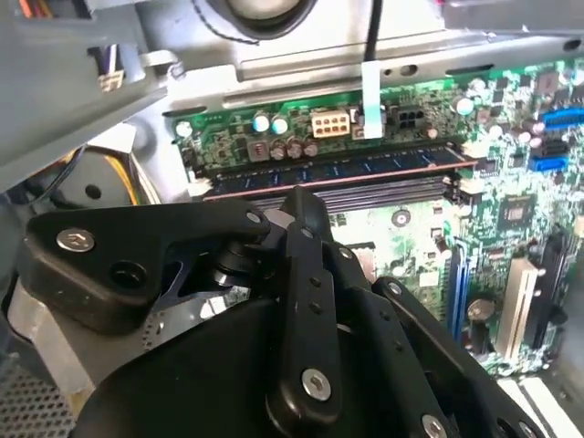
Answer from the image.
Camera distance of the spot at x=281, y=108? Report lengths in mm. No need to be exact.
192
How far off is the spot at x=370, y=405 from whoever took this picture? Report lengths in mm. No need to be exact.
70
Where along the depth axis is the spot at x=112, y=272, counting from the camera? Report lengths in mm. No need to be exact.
68
